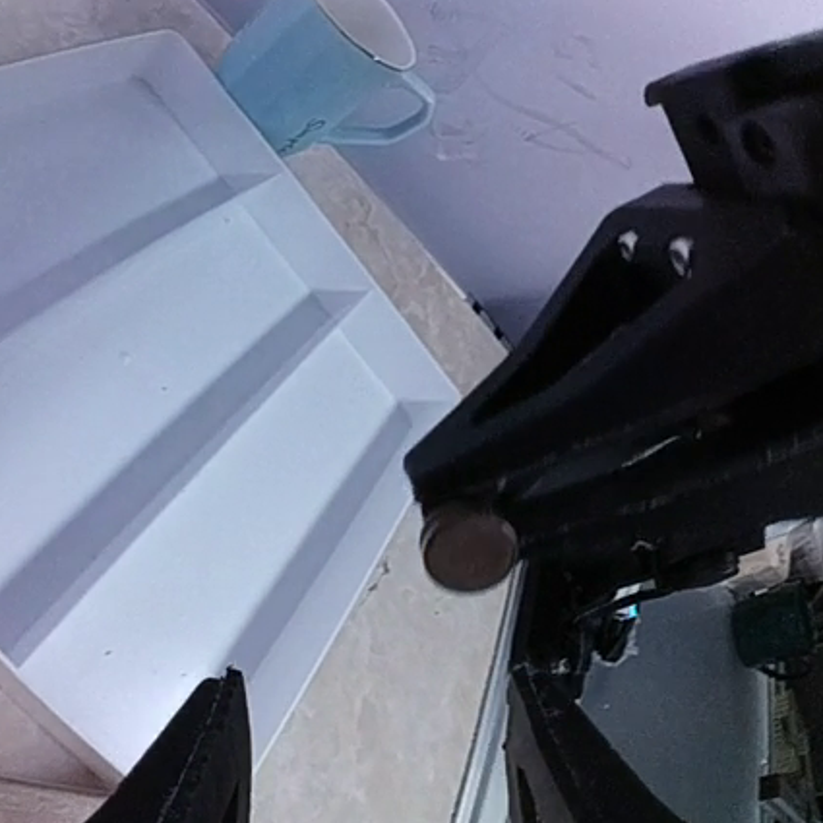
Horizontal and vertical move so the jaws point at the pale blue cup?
Left by 21 mm / up by 92 mm.

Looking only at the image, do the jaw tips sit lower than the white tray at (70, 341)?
Yes.

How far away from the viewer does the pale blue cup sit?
308 mm.

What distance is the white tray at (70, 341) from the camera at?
257 mm.

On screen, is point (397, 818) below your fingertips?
Yes.

